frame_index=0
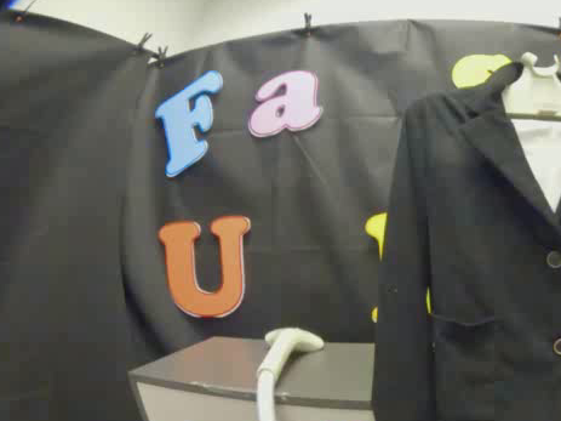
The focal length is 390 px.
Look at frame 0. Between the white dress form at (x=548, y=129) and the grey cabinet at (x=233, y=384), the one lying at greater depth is the grey cabinet.
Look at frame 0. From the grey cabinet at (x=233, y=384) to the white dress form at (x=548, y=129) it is 63.8 centimetres.
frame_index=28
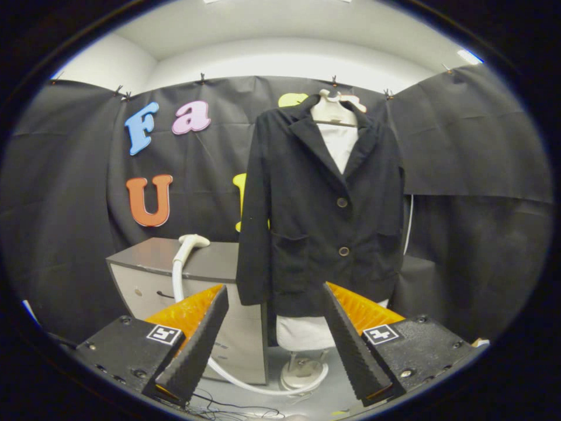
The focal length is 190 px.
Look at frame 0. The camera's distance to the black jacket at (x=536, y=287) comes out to 37.7 centimetres.
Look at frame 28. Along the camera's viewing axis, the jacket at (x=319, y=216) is 39.7 centimetres out.
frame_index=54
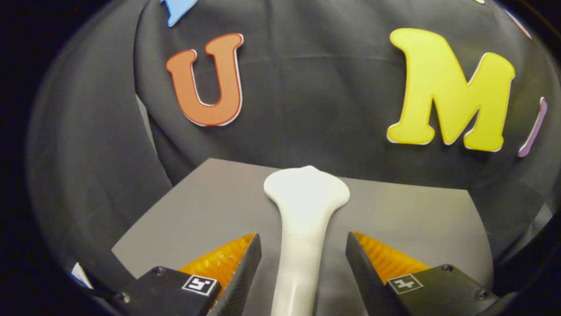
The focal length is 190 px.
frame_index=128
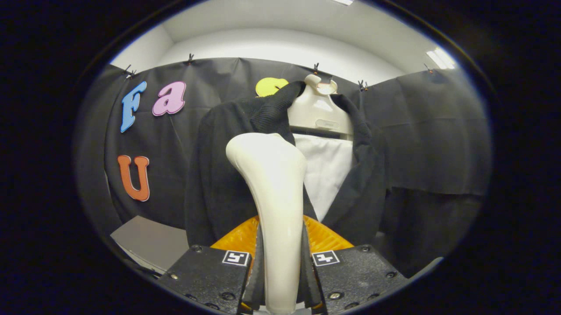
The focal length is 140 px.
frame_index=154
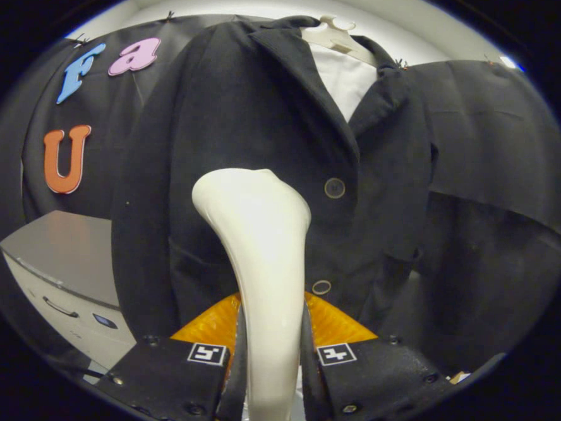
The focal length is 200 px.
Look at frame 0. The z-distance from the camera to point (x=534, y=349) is 35.4 centimetres.
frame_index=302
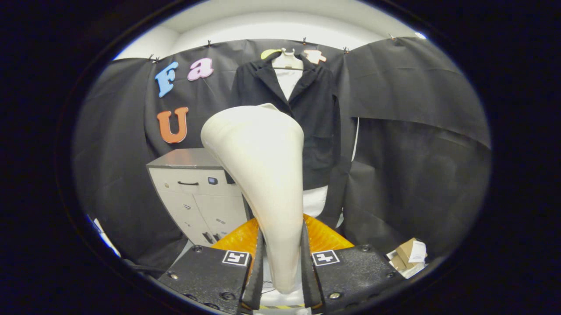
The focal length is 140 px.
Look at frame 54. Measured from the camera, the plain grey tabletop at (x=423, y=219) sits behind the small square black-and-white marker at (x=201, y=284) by 9.5 centimetres.
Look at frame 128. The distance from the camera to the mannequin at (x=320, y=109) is 23.3 centimetres.
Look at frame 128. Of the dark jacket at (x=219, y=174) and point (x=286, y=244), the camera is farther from the dark jacket at (x=219, y=174).
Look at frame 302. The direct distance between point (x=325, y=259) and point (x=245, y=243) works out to 5.7 centimetres.
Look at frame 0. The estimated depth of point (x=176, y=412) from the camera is 57.3 centimetres.
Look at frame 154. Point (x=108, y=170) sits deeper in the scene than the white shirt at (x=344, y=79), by 29.0 centimetres.
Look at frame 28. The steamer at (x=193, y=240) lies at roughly 56.7 centimetres from the camera.
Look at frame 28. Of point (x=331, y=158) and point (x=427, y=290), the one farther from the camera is point (x=427, y=290).
